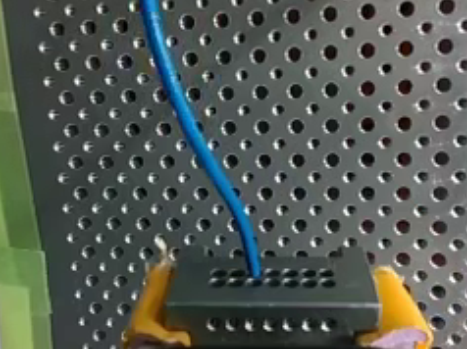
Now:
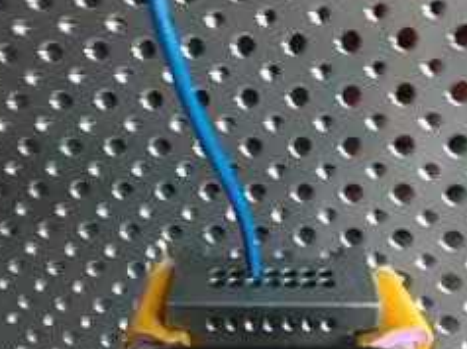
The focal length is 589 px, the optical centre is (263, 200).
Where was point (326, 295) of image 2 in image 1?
moved
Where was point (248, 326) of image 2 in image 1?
moved
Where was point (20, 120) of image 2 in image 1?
[119, 293]
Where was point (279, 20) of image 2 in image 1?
[290, 243]
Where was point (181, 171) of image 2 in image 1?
hidden
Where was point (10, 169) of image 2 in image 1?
[108, 323]
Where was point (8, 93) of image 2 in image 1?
[113, 276]
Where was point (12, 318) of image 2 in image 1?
out of view
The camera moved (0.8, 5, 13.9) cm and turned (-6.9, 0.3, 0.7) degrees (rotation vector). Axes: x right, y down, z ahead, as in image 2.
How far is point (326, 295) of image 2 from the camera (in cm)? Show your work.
Match in image 1: it moved, so can't triangulate
Estimated depth ≈ 11.2 cm
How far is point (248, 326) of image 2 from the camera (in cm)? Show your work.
Match in image 1: it moved, so can't triangulate
Estimated depth ≈ 11.3 cm
